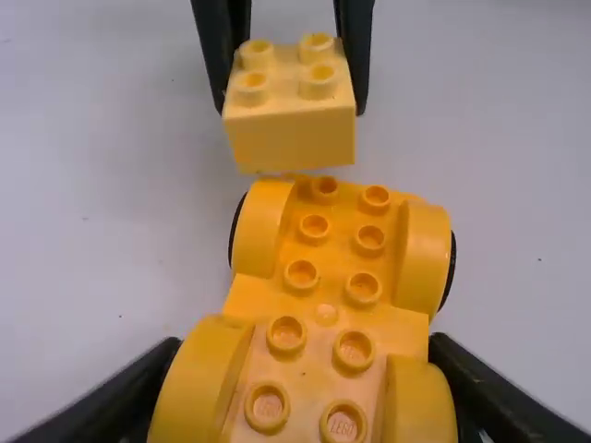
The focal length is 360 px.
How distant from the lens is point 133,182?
14.4 cm

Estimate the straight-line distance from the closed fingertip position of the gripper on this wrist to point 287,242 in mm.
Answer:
31

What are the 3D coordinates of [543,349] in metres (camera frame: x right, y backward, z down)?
(0.072, -0.107, 0.037)

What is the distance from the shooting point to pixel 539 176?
0.152 metres

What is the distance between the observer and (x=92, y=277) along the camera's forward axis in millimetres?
117

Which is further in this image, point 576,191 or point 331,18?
point 331,18

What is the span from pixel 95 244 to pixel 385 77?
164mm

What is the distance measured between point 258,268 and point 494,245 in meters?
0.088

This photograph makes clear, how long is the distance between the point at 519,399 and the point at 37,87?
234mm

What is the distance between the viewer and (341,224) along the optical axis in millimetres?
107

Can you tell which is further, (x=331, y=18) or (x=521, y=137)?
(x=331, y=18)

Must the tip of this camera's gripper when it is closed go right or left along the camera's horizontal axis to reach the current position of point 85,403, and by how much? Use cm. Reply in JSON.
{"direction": "left", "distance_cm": 3.8}

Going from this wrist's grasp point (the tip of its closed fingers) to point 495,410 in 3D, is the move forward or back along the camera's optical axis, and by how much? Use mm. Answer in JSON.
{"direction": "back", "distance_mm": 34}

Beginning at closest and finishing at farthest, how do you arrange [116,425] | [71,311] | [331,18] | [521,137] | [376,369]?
[116,425] < [376,369] < [71,311] < [521,137] < [331,18]

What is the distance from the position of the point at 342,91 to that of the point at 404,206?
1.48 inches

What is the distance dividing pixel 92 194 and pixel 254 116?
0.089 m

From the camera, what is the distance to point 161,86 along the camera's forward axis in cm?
18.5

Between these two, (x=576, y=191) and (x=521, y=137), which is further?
(x=521, y=137)

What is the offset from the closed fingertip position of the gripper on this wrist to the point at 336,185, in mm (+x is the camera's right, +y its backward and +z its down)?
(10, -16, -46)

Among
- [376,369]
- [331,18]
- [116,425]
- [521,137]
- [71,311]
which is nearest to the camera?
[116,425]

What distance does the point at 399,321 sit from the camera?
0.293 feet

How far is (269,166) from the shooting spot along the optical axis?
0.320 feet

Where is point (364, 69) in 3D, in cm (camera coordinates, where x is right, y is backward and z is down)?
(1.7, -9.8, -4.2)

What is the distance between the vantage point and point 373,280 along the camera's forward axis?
0.093m

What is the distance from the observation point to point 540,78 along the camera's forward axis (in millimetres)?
201

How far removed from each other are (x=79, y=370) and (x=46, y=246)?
49 mm

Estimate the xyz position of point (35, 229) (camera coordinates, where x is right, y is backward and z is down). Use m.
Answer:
(-0.096, -0.128, 0.002)
